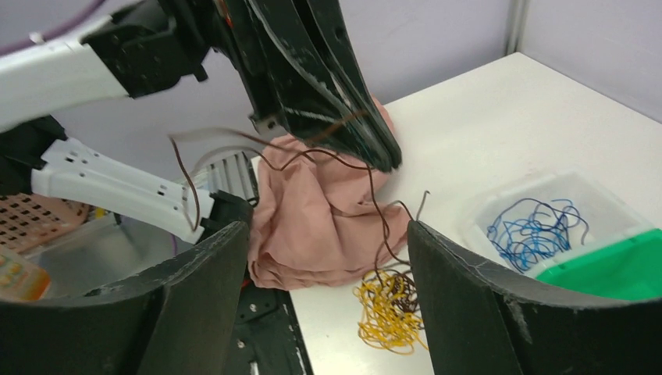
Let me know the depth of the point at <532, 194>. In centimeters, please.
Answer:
47.2
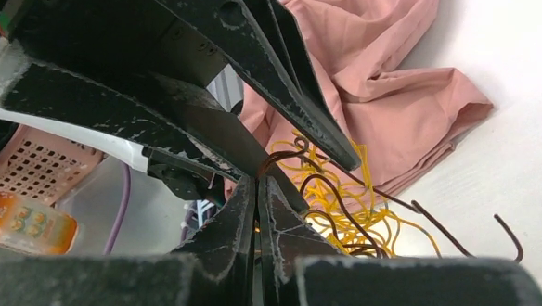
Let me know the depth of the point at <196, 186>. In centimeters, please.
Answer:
41.6
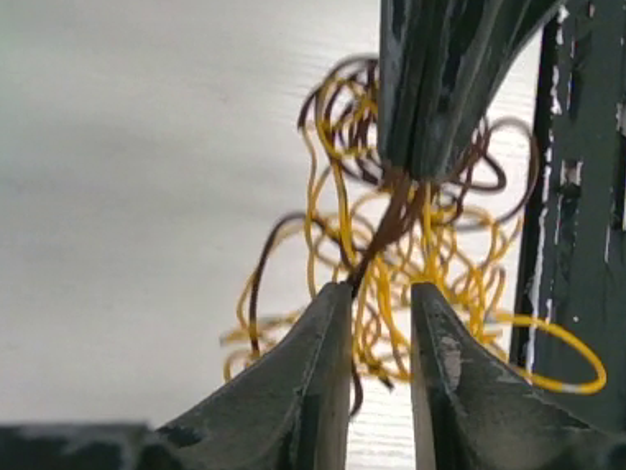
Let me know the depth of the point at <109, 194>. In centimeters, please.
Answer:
30.9
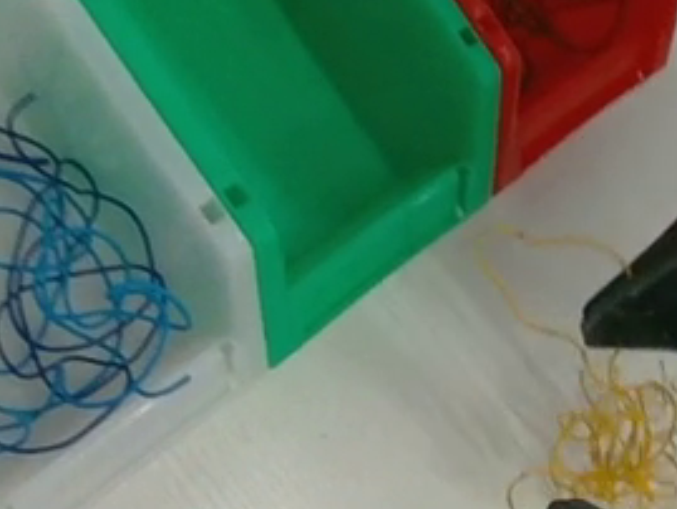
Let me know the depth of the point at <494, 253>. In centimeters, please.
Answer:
48.5
